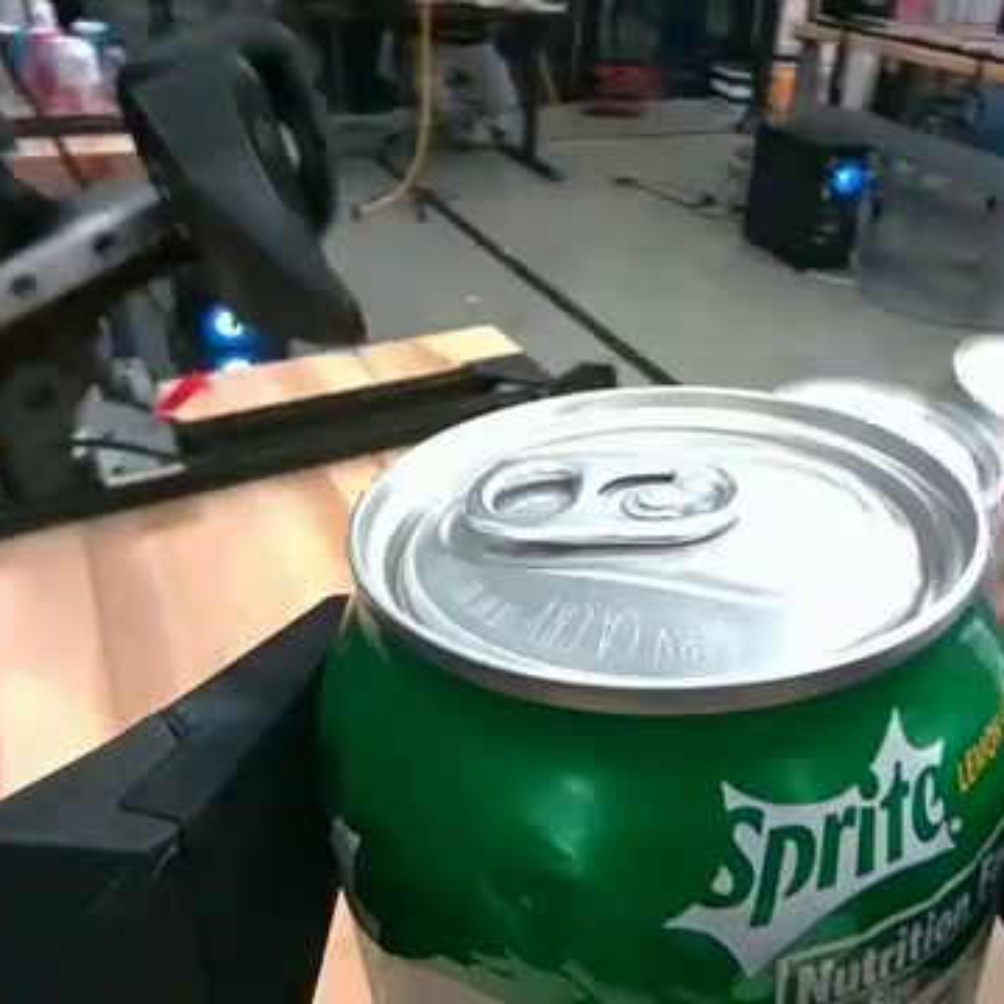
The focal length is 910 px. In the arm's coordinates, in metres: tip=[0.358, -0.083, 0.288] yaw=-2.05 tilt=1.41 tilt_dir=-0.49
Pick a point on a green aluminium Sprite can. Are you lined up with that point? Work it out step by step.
Green aluminium Sprite can: pixel (670, 693)
Going straight down, the gripper lands at: (676, 649)
Gap right in the picture ≈ -0.005 m
Gap up in the picture ≈ -0.040 m
Picture right, in the arm's axes = (cos(yaw), sin(yaw)) = (cos(-2.05), sin(-2.05)) = (-0.461, -0.887)
Picture up, in the arm's axes = (-sin(yaw), cos(yaw)) = (0.887, -0.461)
Move = gap right × picture right + gap up × picture up = -0.005 × (-0.461, -0.887) + (-0.040) × (0.887, -0.461) = (-0.033, 0.023) m
New position = tip + move = (0.358, -0.083) + (-0.033, 0.023) = (0.325, -0.060) m
Length of the move = √((-0.033)² + 0.023²) = 0.040 m
Lined up (within 0.02 m)? 0.040 ≥ 0.02, so no
